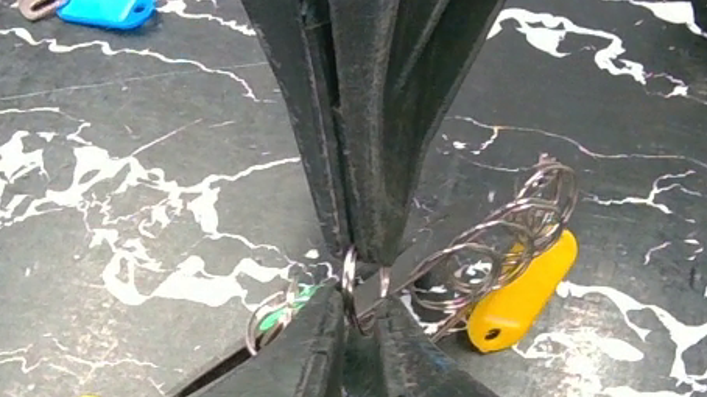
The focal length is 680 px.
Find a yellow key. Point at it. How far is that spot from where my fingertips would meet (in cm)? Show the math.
Where the fingertips would meet: at (357, 301), depth ≈ 14.9 cm
Yellow key: at (502, 319), depth ≈ 21.7 cm
Ahead = object depth - fingertip depth = 21.7 - 14.9 = 6.8 cm
Right of the fingertips ≈ 4.6 cm
Down from the fingertips ≈ 1.4 cm
Distance = √(ahead² + right² + down²) = √(6.8² + 4.6² + 1.4²) = 8.3 cm
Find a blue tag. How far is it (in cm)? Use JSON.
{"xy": [102, 5], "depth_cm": 29.8}
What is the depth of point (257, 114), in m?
0.274
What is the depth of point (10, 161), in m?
0.265
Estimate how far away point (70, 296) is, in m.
0.237
